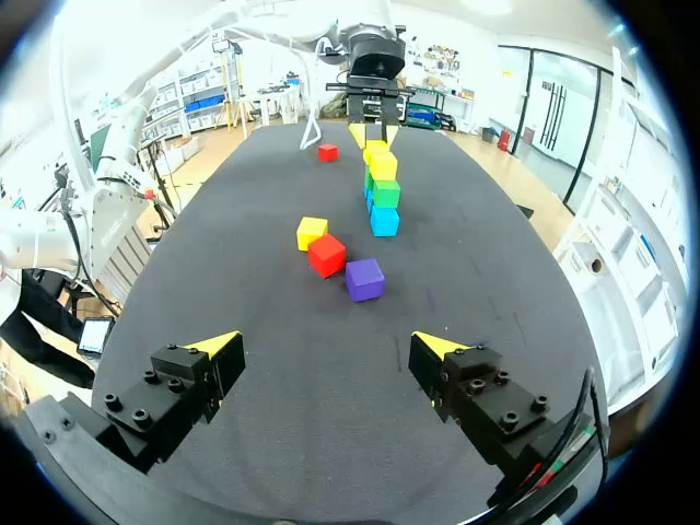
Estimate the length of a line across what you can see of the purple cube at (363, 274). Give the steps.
True span ≈ 4.2 cm
Edges: (361, 259), (368, 300)
Span in the image = sqrt((368 - 361)^2 + (300 - 259)^2) = 42 px
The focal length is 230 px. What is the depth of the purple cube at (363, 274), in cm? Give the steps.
Distance = focal length * true span / span in the image = 230 * 4.2 / 42 = 23.0 cm
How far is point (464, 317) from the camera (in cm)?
21.5
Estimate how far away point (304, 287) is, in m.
0.244
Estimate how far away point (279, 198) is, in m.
0.366
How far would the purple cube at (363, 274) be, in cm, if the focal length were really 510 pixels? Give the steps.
Distance = focal length * true span / span in the image = 510 * 4.2 / 42 = 51.0 cm
